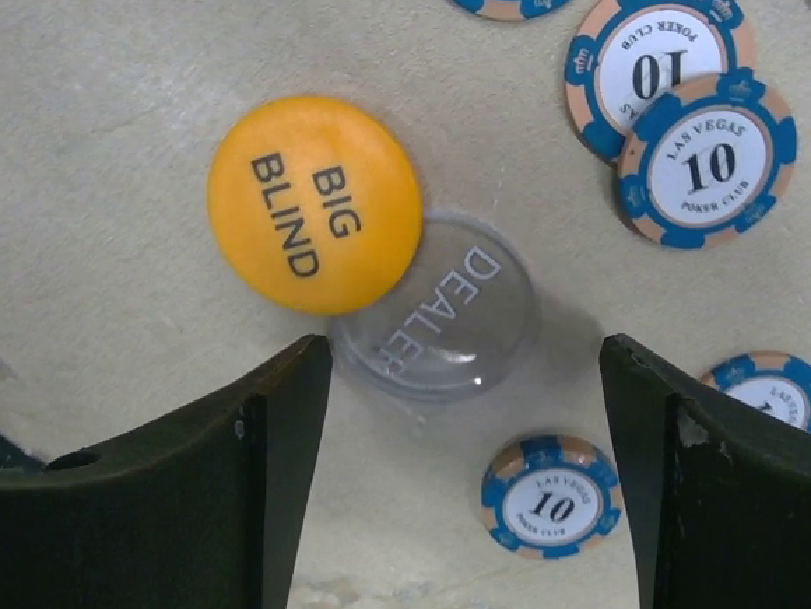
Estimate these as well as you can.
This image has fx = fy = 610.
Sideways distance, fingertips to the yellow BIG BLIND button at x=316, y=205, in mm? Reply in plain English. 32 mm left, roughly.
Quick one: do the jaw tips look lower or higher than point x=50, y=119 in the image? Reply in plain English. In the image, the jaw tips appear lower than point x=50, y=119.
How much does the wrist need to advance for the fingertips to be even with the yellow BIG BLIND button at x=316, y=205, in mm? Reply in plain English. Around 14 mm to go.
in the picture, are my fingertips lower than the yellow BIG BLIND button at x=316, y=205 Yes.
